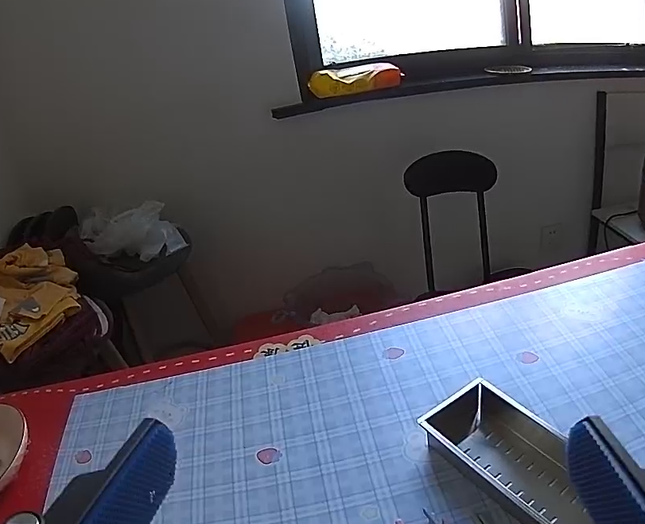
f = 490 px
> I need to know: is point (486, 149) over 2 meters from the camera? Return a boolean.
False
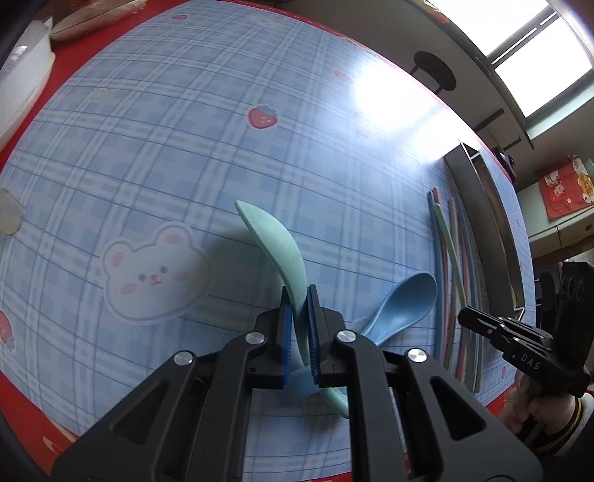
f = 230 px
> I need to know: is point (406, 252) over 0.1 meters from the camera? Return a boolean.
True
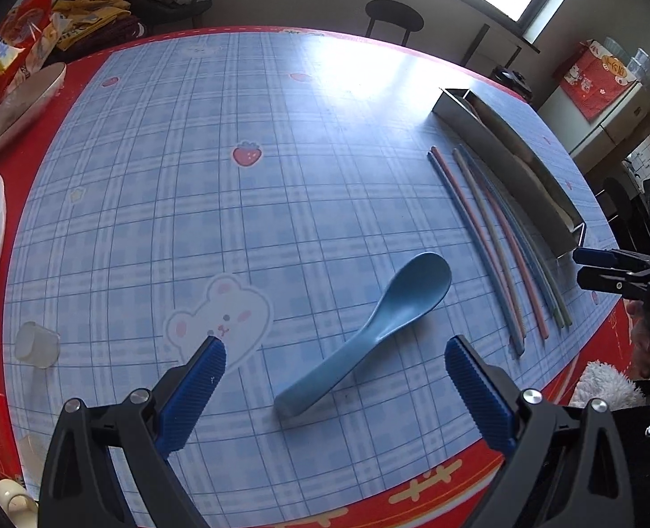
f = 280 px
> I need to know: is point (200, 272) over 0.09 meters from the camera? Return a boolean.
True
